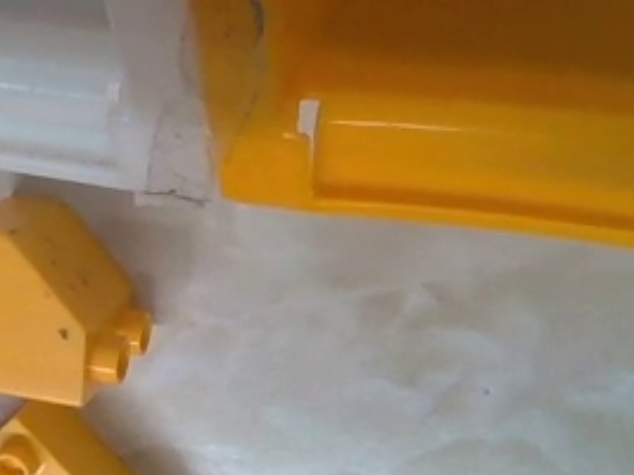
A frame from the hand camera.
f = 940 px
Input: Estimate the distance between the camera and the point at (514, 167).
Output: It's roughly 14.3 centimetres from the lens.
Input: please estimate depth for the point at (516, 267)
Output: It's about 18.7 centimetres away.
Input: distance camera the point at (440, 233)
Output: Estimated at 18.7 centimetres.
Input: What's the distance to the point at (312, 112) from the camera position?
Output: The camera is 13.7 centimetres from the point at (312, 112).
Input: distance from camera to the point at (471, 250)?
Output: 18.7 centimetres.
Input: Is the point at (457, 378) further back in the scene than the point at (55, 362)? (Y/N)
Output: Y
Input: How far is the point at (471, 250) to the point at (514, 167)?
Output: Straight line: 4.6 centimetres.
